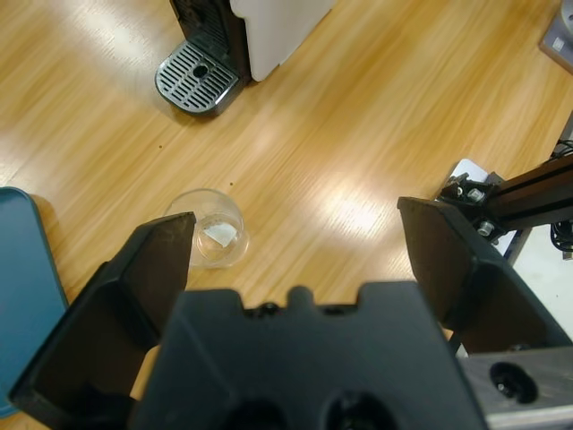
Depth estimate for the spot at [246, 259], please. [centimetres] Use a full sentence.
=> From the lens, the spot at [246, 259] is about 31.9 cm away.
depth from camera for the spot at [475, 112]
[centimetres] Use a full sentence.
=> The distance between the lens and the spot at [475, 112] is 37.5 cm.
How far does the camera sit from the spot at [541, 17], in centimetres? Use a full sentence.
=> From where the picture was taken, the spot at [541, 17] is about 41.5 cm away.
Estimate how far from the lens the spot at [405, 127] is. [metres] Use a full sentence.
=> The distance from the camera to the spot at [405, 127] is 0.362 m.
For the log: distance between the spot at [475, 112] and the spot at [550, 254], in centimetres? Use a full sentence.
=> A straight line from the spot at [475, 112] to the spot at [550, 254] would be 21.9 cm long.
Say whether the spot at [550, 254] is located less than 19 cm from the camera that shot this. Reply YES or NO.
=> NO
